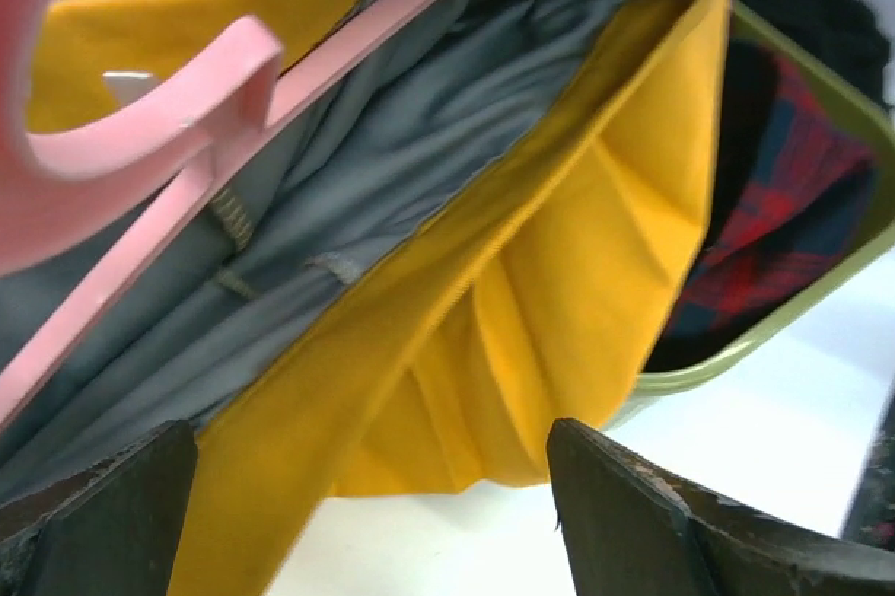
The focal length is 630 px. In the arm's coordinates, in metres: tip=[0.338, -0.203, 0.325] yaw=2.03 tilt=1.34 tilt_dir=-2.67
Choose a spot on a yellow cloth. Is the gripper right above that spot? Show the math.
Yellow cloth: pixel (486, 338)
Where the gripper would land: (400, 580)
Offset right in the picture ≈ 0.048 m
Offset up in the picture ≈ 0.093 m
Picture right, in the arm's axes = (cos(yaw), sin(yaw)) = (cos(2.03), sin(2.03)) = (-0.443, 0.896)
Picture up, in the arm's axes = (-sin(yaw), cos(yaw)) = (-0.896, -0.443)
Move = offset right * picture right + offset up * picture up = 0.048 * (-0.443, 0.896) + 0.093 * (-0.896, -0.443) = (-0.105, 0.002) m
New position = tip + move = (0.338, -0.203) + (-0.105, 0.002) = (0.233, -0.201) m
Distance to move = sqrt((-0.105)^2 + 0.002^2) = 0.105 m
Lined up (within 0.02 m)? 0.105 >= 0.02, so no
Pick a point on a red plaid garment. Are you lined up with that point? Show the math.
Red plaid garment: pixel (795, 168)
Where the gripper would land: (400, 580)
Offset right in the picture ≈ 0.197 m
Offset up in the picture ≈ 0.159 m
Picture right, in the arm's axes = (cos(yaw), sin(yaw)) = (cos(2.03), sin(2.03)) = (-0.443, 0.896)
Picture up, in the arm's axes = (-sin(yaw), cos(yaw)) = (-0.896, -0.443)
Move = offset right * picture right + offset up * picture up = 0.197 * (-0.443, 0.896) + 0.159 * (-0.896, -0.443) = (-0.230, 0.106) m
New position = tip + move = (0.338, -0.203) + (-0.230, 0.106) = (0.108, -0.097) m
Distance to move = sqrt((-0.230)^2 + 0.106^2) = 0.253 m
Lined up (within 0.02 m)? 0.253 >= 0.02, so no
